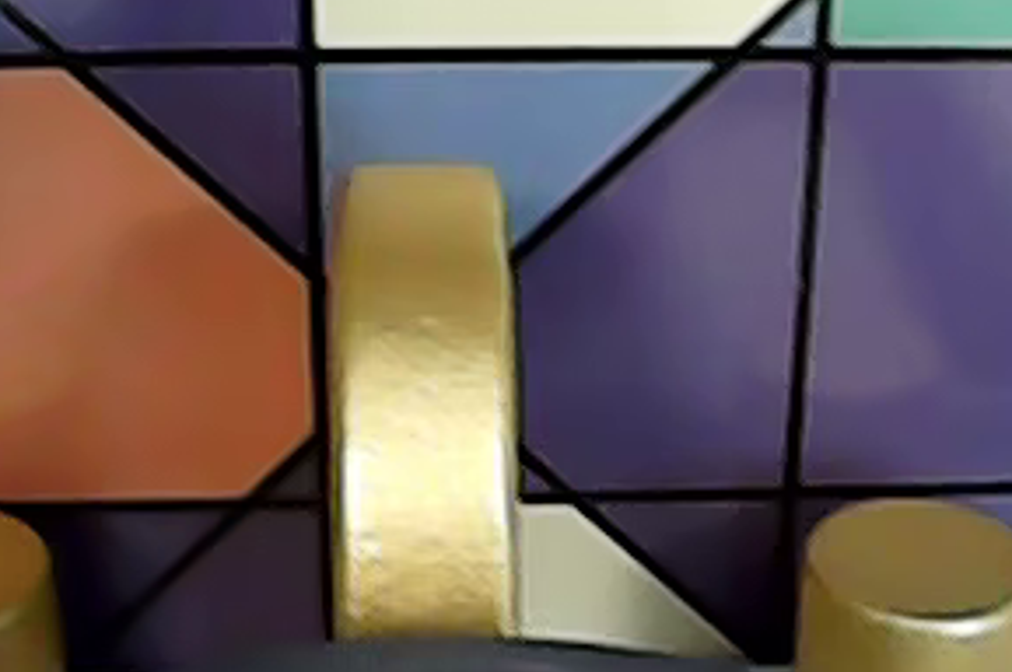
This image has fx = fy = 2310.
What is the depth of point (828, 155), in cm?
26.0
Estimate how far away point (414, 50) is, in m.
0.25
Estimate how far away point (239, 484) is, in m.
0.28
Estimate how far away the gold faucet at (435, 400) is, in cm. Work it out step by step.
True size ≈ 1.6 cm
Edges: (330, 400), (516, 400)
Apparent size = 516 - 330 = 186 px
Depth = focal length · true size / apparent size = 2310 · 1.6 / 186 = 19.9 cm
